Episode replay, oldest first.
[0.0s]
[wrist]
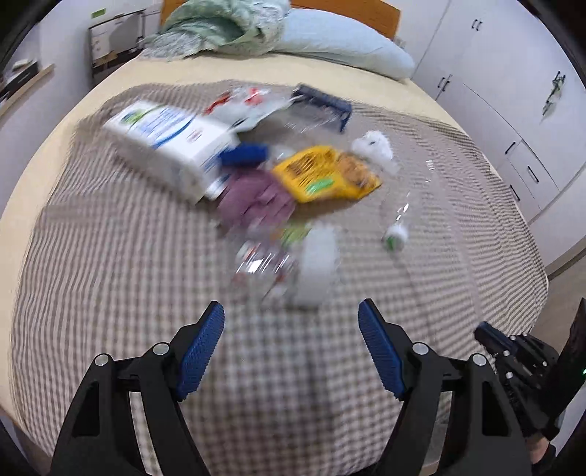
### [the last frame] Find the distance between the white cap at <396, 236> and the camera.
0.266m

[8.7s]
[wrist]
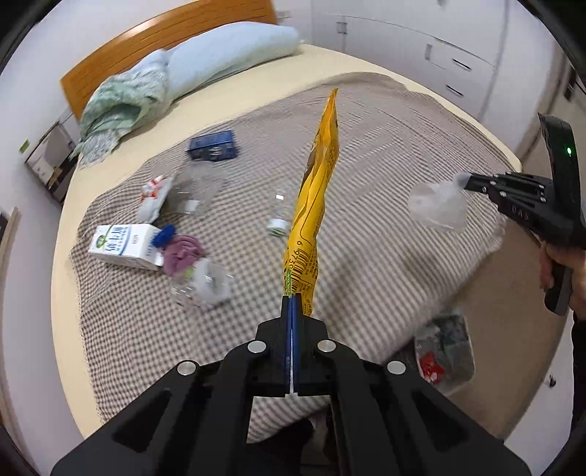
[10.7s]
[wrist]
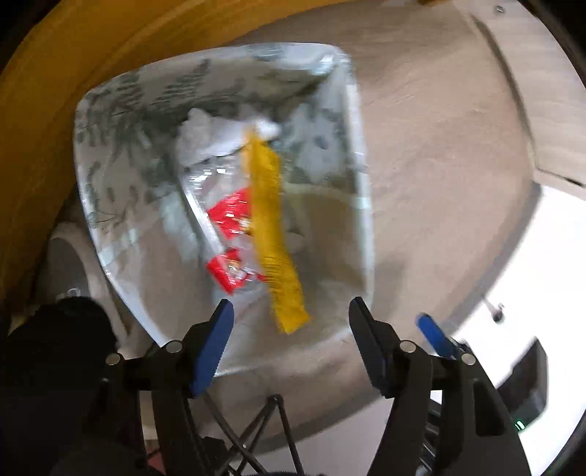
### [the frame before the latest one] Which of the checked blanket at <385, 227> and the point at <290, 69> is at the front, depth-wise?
The checked blanket at <385, 227>

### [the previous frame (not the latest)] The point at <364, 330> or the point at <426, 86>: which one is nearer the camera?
The point at <364, 330>

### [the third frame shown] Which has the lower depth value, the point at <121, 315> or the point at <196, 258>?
The point at <196, 258>

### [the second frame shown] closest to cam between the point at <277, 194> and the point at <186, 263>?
The point at <186, 263>

